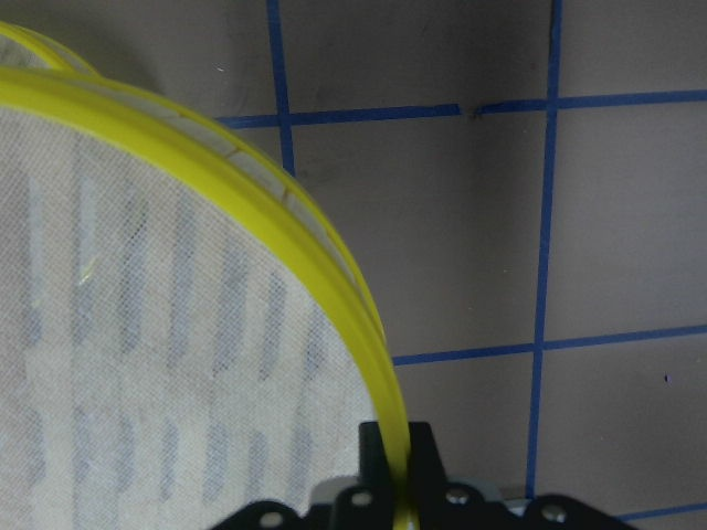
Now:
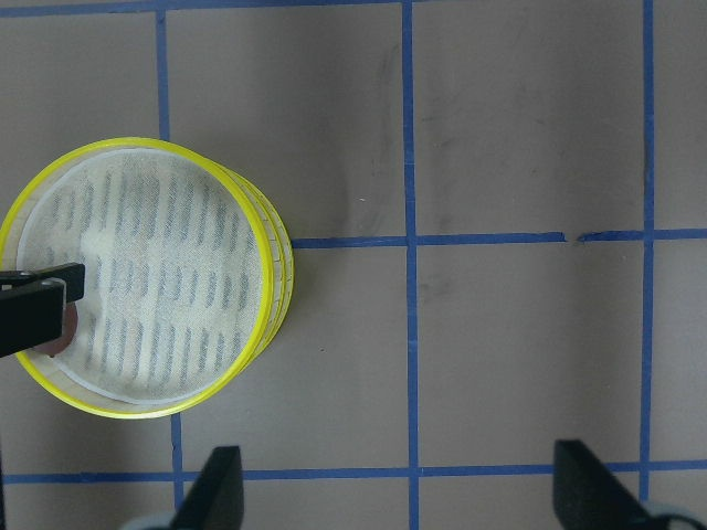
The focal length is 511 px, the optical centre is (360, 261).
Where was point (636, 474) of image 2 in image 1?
[530, 354]
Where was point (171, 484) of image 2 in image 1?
hidden
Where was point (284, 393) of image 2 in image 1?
hidden
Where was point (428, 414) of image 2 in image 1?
hidden
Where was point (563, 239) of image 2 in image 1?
[459, 111]
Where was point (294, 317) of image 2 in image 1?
hidden
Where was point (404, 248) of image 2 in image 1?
[277, 129]
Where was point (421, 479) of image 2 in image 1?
hidden
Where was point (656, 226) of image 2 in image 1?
[561, 94]
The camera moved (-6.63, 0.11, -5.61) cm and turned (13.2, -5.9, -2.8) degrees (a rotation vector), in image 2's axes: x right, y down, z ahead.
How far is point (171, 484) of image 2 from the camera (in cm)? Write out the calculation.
Same point in image 1: hidden, so can't triangulate
Depth by eye ≈ 53.1 cm
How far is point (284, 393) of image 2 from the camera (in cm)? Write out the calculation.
Same point in image 1: hidden, so can't triangulate
Depth by eye ≈ 52.3 cm
